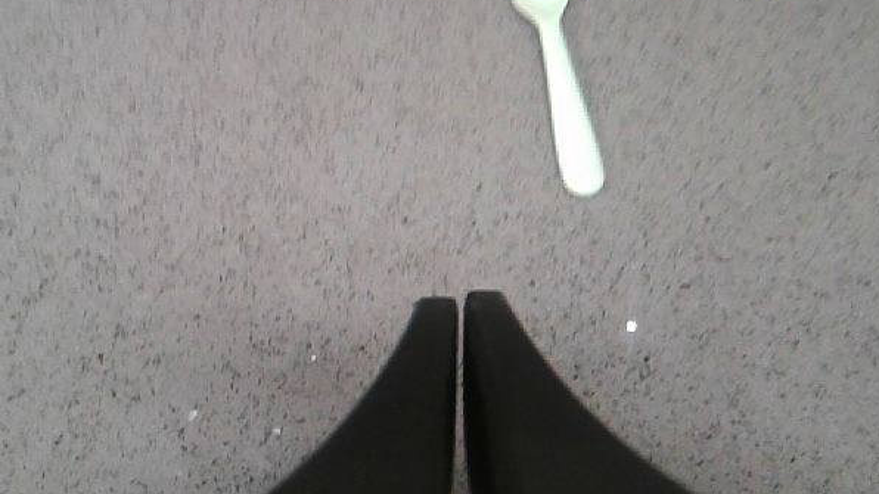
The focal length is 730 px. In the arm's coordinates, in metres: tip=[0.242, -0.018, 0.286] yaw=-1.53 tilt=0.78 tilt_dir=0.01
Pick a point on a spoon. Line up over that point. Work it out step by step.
Spoon: pixel (556, 61)
Where the gripper would land: (427, 422)
Gap right in the picture ~ 0.065 m
Gap up in the picture ~ 0.181 m
Picture right, in the arm's axes = (cos(yaw), sin(yaw)) = (cos(-1.53), sin(-1.53)) = (0.041, -0.999)
Picture up, in the arm's axes = (-sin(yaw), cos(yaw)) = (0.999, 0.041)
Move = gap right * picture right + gap up * picture up = 0.065 * (0.041, -0.999) + 0.181 * (0.999, 0.041) = (0.183, -0.058) m
Goal = tip + move = (0.242, -0.018) + (0.183, -0.058) = (0.425, -0.076) m
Distance to move = sqrt(0.183**2 + (-0.058)**2) = 0.192 m
Lined up before the move (within 0.02 m)? 0.192 >= 0.02, so no
